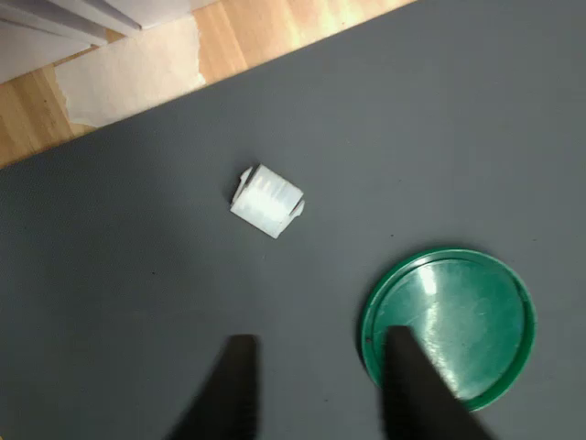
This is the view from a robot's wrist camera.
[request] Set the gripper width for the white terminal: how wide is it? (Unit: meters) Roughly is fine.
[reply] 0.03
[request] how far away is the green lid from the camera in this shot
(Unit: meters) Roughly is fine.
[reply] 0.27
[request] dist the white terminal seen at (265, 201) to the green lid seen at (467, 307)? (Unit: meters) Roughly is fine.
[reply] 0.12
